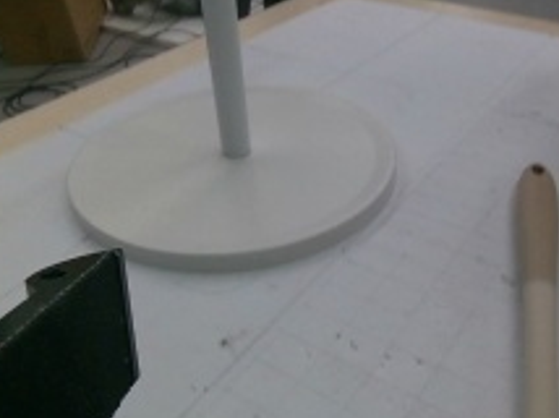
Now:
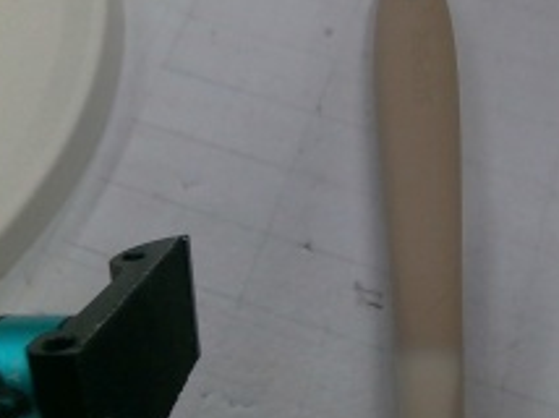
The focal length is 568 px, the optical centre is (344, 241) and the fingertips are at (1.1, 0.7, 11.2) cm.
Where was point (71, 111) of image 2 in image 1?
[372, 196]
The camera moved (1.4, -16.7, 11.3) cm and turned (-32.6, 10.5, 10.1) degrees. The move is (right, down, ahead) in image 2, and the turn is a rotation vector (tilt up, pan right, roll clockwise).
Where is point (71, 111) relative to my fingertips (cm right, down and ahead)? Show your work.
Match in image 1: (372, 196)
Lens distortion: small
Corrected for the turn = (372, 196) rotated by (32.6, -10.5, -10.1) degrees = (213, -186)
Parallax in y = -186 − 111 = -297 px
Pixels from centre = -186 − 241 = -427 px
Depth = (focal length × move down − pixels from centre × move ahead) ÷ parallax = (568 × (-16.7) − (-427) × 11.3) ÷ (-297) = (-9485.6 − (-4825.1)) ÷ (-297) = -4660.5 ÷ (-297) = 15.7 cm
Right of the camera = (x − centre x) × depth ÷ focal length = (71 − 344) × 15.7 ÷ 568 = -7.5 cm
Down from the camera = (y − centre y) × depth ÷ focal length = (111 − 241) × 15.7 ÷ 568 = -3.6 cm
Offset = (right, down, depth) − fingertips = (-7.5, -3.6, 15.7) − (1.1, 0.7, 11.2) = (-8.6, -4.3, 4.5) cm
Is that point where the fingertips would close? no
